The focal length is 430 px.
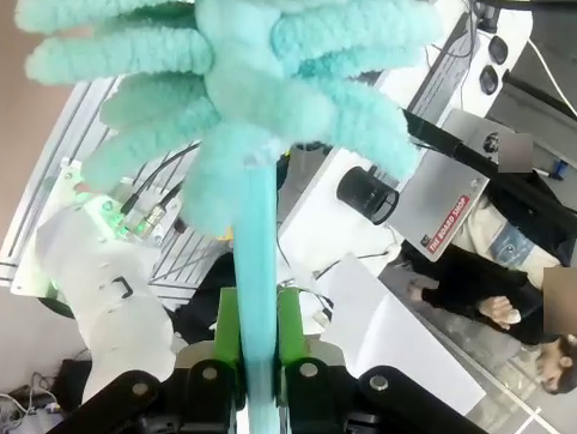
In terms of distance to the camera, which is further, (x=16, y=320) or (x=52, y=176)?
(x=16, y=320)

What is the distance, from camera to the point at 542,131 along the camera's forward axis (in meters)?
2.201

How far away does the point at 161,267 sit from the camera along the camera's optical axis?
0.791 meters

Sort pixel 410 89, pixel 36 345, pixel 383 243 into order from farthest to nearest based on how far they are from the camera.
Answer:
pixel 36 345 → pixel 383 243 → pixel 410 89

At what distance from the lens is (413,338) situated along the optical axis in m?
0.706

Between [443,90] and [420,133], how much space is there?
532 mm

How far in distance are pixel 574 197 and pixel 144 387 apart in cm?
249.9

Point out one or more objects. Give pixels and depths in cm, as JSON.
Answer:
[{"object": "duster handle", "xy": [256, 258], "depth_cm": 10.1}]

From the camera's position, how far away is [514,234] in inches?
59.06

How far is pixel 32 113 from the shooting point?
1.149 feet

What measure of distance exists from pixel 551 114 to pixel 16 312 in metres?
2.899

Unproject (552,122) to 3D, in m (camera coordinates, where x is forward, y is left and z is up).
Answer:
(2.170, -1.549, 0.529)

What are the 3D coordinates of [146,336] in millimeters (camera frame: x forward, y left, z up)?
(472, 163, -139)

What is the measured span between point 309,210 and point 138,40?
77.2 centimetres

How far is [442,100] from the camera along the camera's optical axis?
0.941m

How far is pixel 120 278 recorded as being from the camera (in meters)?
0.522

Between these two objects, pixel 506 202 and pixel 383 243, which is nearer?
pixel 383 243

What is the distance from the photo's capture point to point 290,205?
83.9 cm
